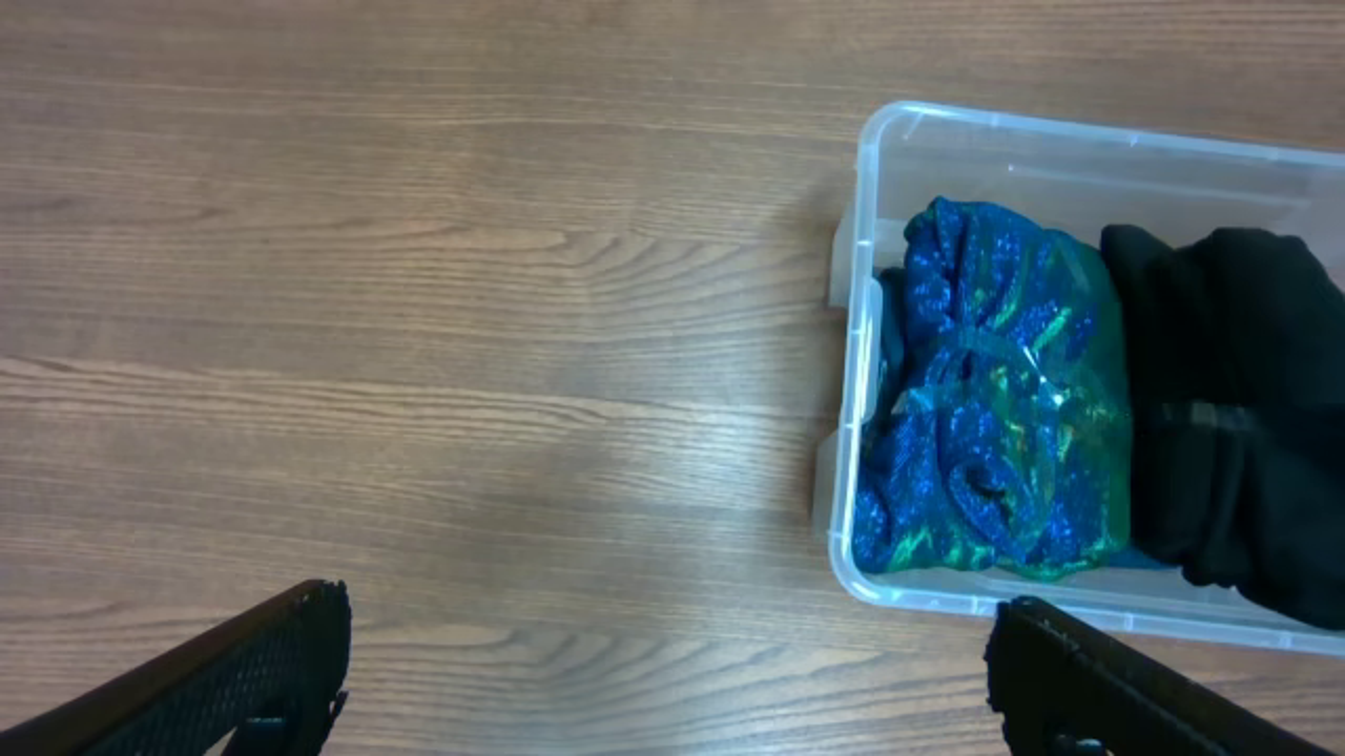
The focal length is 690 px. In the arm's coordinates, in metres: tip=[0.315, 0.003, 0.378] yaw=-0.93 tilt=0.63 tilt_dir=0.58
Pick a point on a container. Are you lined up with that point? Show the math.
Container: pixel (1085, 177)
Where the gripper would land, going straight down: (649, 521)
Gap right in the picture: about 0.266 m
Gap up in the picture: about 0.216 m
Picture right, in the arm's axes = (cos(yaw), sin(yaw)) = (cos(-0.93), sin(-0.93)) = (0.598, -0.802)
Picture up, in the arm's axes = (-sin(yaw), cos(yaw)) = (0.802, 0.598)
Move = gap right * picture right + gap up * picture up = 0.266 * (0.598, -0.802) + 0.216 * (0.802, 0.598) = (0.332, -0.084) m
New position = tip + move = (0.315, 0.003) + (0.332, -0.084) = (0.647, -0.081) m
Length of the move = sqrt(0.332^2 + (-0.084)^2) = 0.342 m
Lined up (within 0.02 m)? 0.342 >= 0.02, so no
